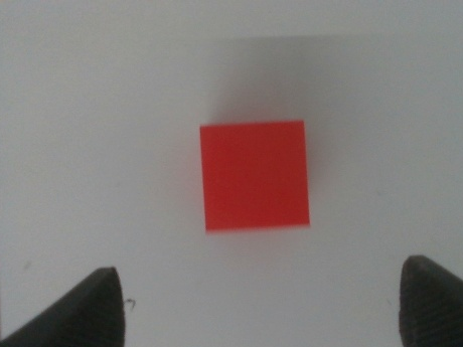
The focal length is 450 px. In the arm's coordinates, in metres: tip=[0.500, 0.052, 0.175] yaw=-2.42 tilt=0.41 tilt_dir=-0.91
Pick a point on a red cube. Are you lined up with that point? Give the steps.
Red cube: at (257, 175)
Where the gripper would land: (255, 239)
Gap right in the image ≈ 0.001 m
Gap up in the image ≈ 0.034 m
Image right, in the arm's axes = (cos(yaw), sin(yaw)) = (cos(-2.42), sin(-2.42)) = (-0.751, -0.661)
Image up, in the arm's axes = (-sin(yaw), cos(yaw)) = (0.661, -0.751)
Move = gap right × image right + gap up × image up = 0.001 × (-0.751, -0.661) + 0.034 × (0.661, -0.751) = (0.022, -0.026) m
Target = tip + move = (0.500, 0.052) + (0.022, -0.026) = (0.522, 0.026) m
Distance to move = √(0.022² + (-0.026)²) = 0.034 m
Lined up (within 0.02 m)? 0.034 ≥ 0.02, so no
